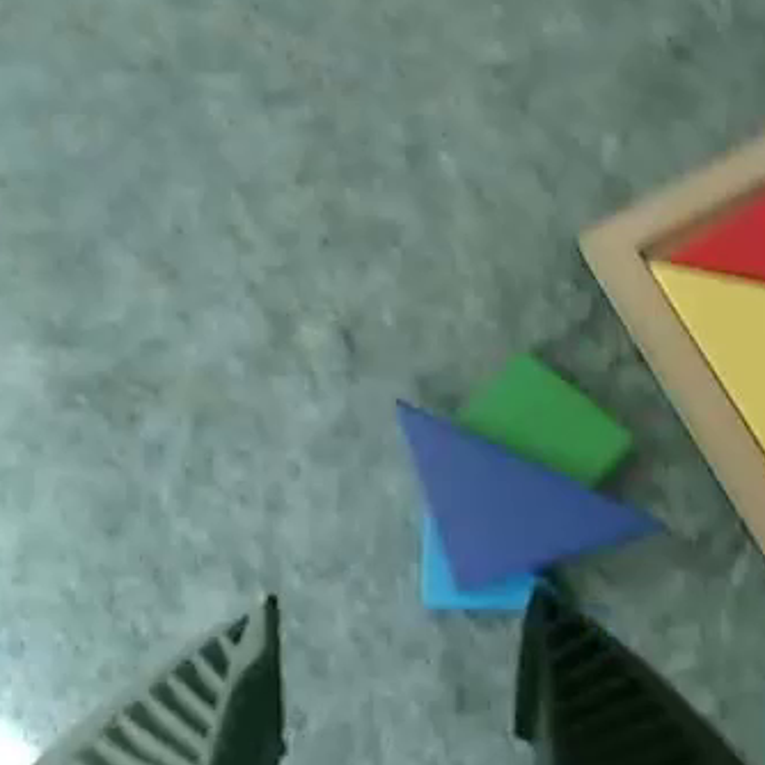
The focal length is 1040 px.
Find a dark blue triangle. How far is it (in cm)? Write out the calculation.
Pixel: (511, 516)
Edges: (472, 587), (531, 463)
Span in pixels = √((531 - 472)² + (587 - 463)²) = 137 px
Physical span ≈ 3.1 cm
Depth = focal length × physical span / span in pixels = 1040 × 3.1 / 137 = 23.5 cm
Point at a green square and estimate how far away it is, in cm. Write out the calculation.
Pixel: (525, 411)
Edges: (488, 383), (611, 471)
Span in pixels = √((611 - 488)² + (471 - 383)²) = 151 px
Physical span ≈ 3.5 cm
Depth = focal length × physical span / span in pixels = 1040 × 3.5 / 151 = 24.1 cm
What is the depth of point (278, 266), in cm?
27.2
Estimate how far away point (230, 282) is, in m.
0.276
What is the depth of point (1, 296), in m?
0.290
